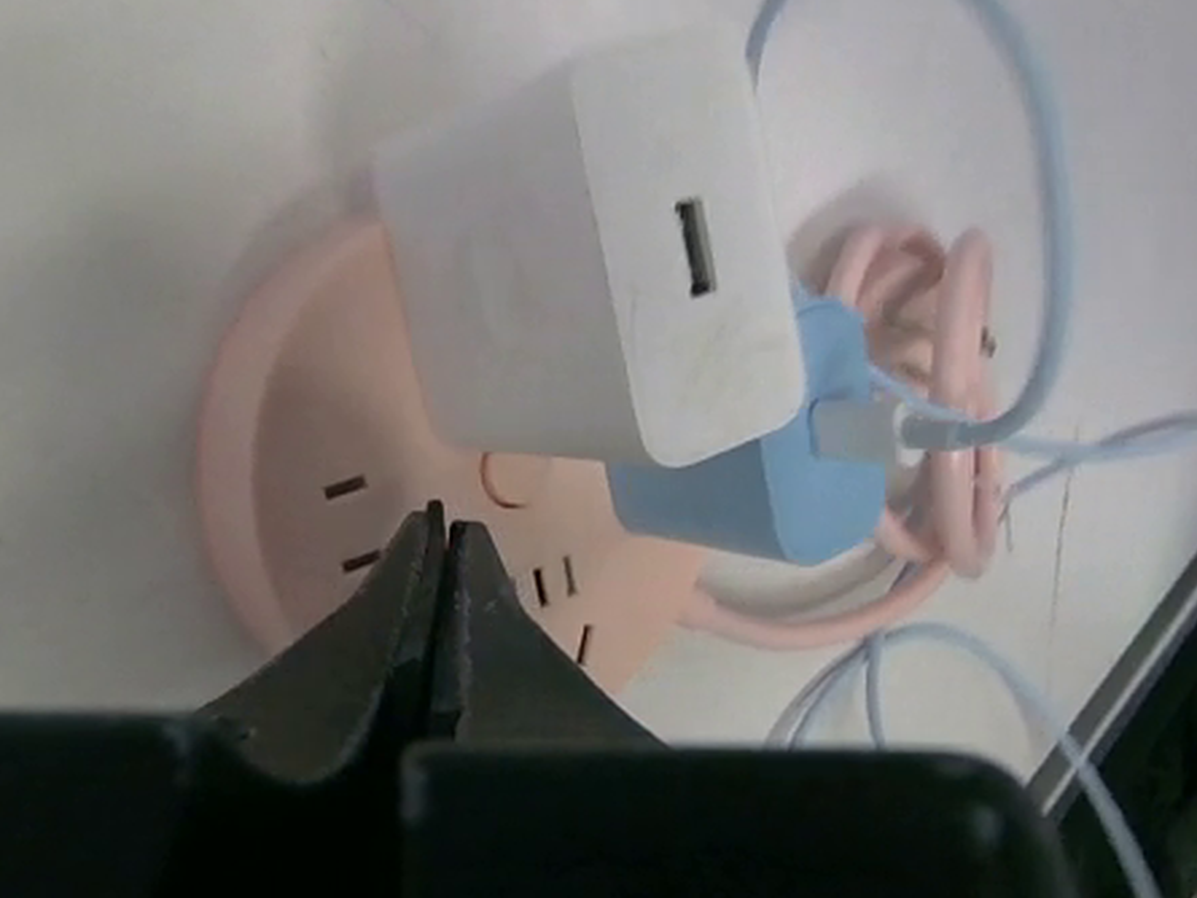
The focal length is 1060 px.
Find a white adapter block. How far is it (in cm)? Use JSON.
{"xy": [585, 235], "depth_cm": 13.0}
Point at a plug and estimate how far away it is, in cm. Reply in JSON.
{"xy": [786, 496], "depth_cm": 16.8}
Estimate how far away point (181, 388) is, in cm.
18.5
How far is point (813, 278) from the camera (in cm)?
27.2
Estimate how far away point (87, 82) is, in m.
0.17
